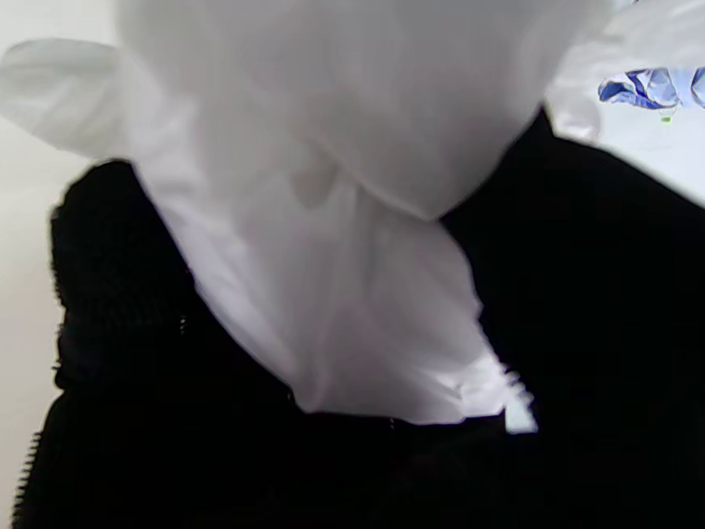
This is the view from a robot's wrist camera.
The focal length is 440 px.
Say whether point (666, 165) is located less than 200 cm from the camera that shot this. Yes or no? Yes
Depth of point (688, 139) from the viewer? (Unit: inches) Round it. 49 in
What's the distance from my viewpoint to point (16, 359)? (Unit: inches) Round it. 15 in
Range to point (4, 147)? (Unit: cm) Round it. 33 cm
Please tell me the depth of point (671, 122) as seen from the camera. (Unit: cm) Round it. 125 cm
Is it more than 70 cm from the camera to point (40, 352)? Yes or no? No
